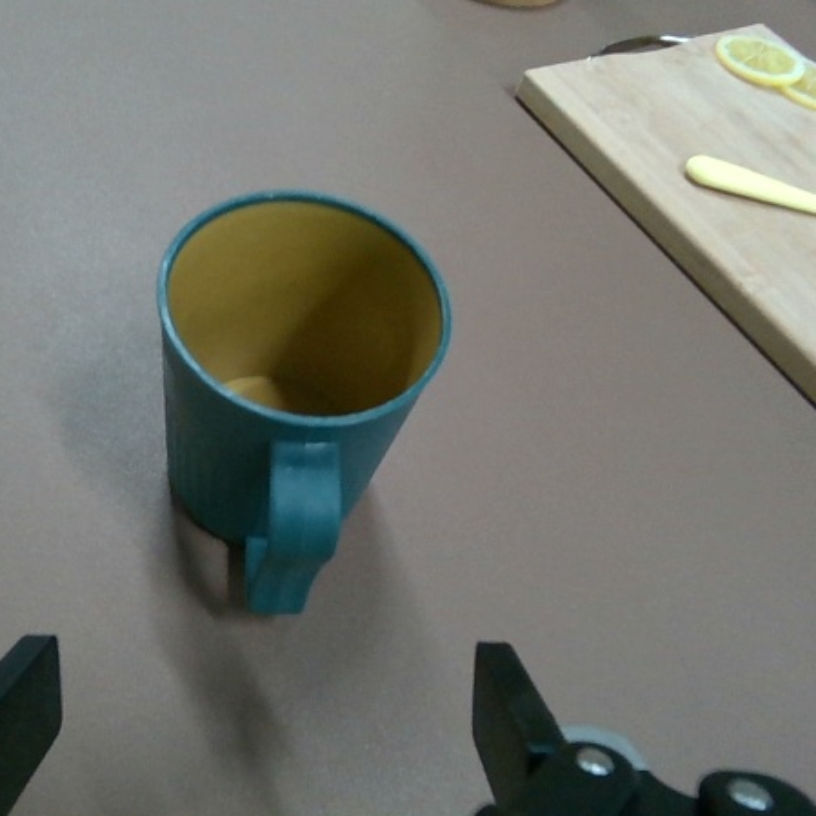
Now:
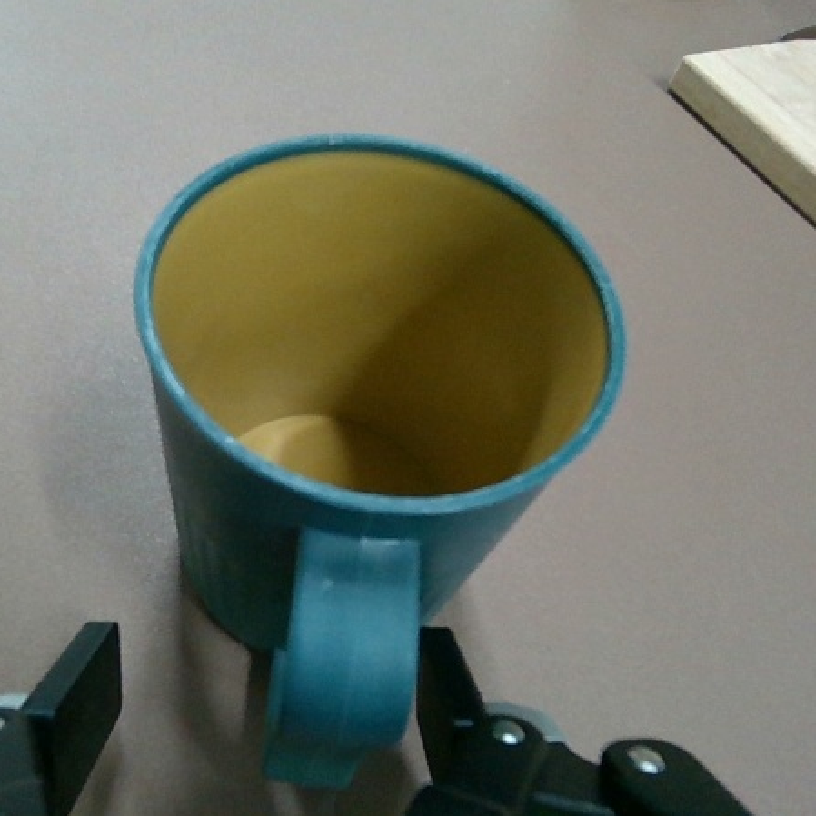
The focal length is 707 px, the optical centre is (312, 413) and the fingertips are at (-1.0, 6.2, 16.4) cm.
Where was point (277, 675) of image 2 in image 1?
[251, 552]
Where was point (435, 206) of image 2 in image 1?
[332, 233]
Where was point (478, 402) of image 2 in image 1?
[372, 360]
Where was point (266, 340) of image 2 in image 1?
[227, 325]
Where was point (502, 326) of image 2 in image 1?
[383, 308]
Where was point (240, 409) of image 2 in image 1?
[216, 371]
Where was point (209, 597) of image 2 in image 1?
[199, 507]
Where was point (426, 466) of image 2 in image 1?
[336, 401]
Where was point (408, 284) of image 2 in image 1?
[320, 283]
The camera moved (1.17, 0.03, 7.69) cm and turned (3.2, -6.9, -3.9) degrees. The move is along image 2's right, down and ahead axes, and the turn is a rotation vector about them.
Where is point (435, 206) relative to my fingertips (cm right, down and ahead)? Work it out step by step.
Match in image 1: (332, 233)
Lens distortion: small
Corrected for the turn = (332, 233) rotated by (-3.2, 6.9, 3.9) degrees = (428, 277)
Shift in y = 277 - 206 = 71 px
Pixels from centre = 277 - 413 = -136 px
Depth = (focal length × move down - pixels from centre × move ahead) / shift = (707 × 0.03 - (-136) × 7.69) / 71 = (21.21 - (-1045.84)) / 71 = 1067.05 / 71 = 15.0 cm
Right of the camera = (x - centre x) × depth / focal length = (435 - 312) × 15.0 / 707 = 2.6 cm
Down from the camera = (y - centre y) × depth / focal length = (206 - 413) × 15.0 / 707 = -4.4 cm
Offset = (right, down, depth) - fingertips = (2.6, -4.4, 15.0) - (-1.0, 6.2, 16.4) = (3.6, -10.6, -1.4) cm
Between the fingers? no
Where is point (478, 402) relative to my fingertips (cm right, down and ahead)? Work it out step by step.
Match in image 1: (372, 360)
Lens distortion: small, but the parallax is too slight for a reliable depth
Depth ≈ 16.9 cm
Right of the camera = (x - centre x) × depth / focal length = (478 - 312) × 16.9 / 707 = 4.0 cm
Down from the camera = (y - centre y) × depth / focal length = (402 - 413) × 16.9 / 707 = -0.3 cm
Offset = (right, down, depth) - fingertips = (4.0, -0.3, 16.9) - (-1.0, 6.2, 16.4) = (5.0, -6.5, 0.5) cm
Between the fingers? no
